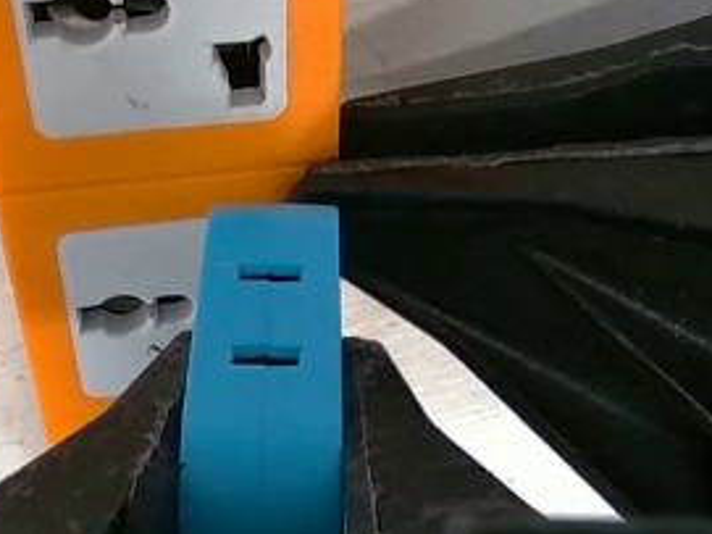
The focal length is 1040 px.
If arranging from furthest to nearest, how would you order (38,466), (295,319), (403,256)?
(403,256), (295,319), (38,466)

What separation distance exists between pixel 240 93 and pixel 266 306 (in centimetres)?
3.7

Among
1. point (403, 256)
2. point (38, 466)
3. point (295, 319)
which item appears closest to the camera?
point (38, 466)

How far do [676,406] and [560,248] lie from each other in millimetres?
28

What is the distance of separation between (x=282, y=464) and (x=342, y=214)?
2.05 inches

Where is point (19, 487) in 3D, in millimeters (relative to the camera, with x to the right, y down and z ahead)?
(-29, 19, 87)

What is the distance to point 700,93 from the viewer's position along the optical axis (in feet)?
0.425

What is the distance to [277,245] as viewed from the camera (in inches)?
4.84

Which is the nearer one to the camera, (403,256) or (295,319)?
(295,319)

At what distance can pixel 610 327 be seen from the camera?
0.133 meters

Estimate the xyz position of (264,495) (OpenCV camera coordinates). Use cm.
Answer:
(-0.9, 2.1, 9.5)

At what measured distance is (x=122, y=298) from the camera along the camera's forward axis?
0.159 m

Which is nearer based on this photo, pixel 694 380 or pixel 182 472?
pixel 182 472

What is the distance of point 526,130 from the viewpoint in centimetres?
14.2

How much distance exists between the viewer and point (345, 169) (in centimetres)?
14.2

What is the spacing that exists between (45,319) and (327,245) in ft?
0.176

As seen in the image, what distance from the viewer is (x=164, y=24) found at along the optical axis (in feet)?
0.421

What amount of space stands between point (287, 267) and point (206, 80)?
3.1 centimetres

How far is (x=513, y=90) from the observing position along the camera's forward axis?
142 millimetres

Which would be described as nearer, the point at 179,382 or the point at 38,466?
the point at 38,466

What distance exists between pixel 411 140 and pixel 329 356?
5.0 cm

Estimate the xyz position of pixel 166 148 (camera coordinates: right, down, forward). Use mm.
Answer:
(-26, -16, 140)

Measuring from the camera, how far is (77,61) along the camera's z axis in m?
0.129
